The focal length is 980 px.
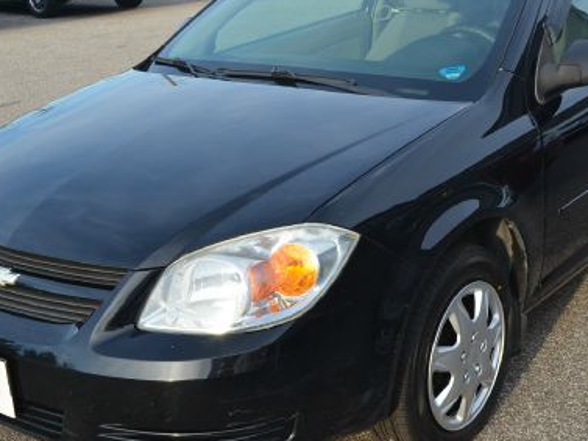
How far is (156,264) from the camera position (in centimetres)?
250

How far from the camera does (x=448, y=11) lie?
3.61 metres

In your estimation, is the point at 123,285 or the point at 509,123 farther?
the point at 509,123

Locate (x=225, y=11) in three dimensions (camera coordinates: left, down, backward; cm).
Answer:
(29, -89, -421)

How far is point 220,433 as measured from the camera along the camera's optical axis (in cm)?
246

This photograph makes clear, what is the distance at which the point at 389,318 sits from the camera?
2.60m

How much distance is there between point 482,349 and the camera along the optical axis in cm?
302

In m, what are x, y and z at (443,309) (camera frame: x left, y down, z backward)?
(-0.43, 0.25, -2.78)

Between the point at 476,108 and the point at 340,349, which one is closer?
the point at 340,349

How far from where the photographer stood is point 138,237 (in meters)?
2.57

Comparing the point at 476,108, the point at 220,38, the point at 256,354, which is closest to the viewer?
the point at 256,354

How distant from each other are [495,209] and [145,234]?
1078 millimetres

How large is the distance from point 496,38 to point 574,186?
59 cm

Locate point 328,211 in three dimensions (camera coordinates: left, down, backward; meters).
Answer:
(-0.09, -0.02, -2.57)

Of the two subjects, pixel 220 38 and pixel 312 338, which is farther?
pixel 220 38

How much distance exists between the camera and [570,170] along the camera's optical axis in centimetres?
338

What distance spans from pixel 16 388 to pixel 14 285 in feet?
0.89

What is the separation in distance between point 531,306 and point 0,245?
1.77 meters

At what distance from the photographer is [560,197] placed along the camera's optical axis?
3.35m

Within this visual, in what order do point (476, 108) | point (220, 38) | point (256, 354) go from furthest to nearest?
point (220, 38) → point (476, 108) → point (256, 354)

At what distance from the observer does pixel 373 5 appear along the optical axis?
385 centimetres

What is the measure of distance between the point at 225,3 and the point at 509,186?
177cm

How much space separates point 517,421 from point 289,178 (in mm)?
1160
